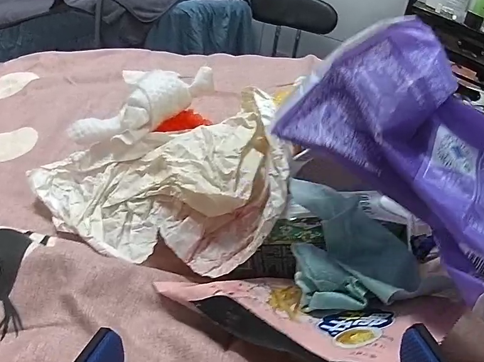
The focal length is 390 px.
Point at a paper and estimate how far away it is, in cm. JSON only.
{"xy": [210, 190], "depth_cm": 20.4}
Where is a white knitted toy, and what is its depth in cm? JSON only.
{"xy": [158, 94], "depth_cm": 23.3}
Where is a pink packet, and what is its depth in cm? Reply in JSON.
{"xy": [353, 348], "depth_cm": 14.5}
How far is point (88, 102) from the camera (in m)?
0.358
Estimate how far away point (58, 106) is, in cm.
35.5
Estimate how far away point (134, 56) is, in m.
0.471
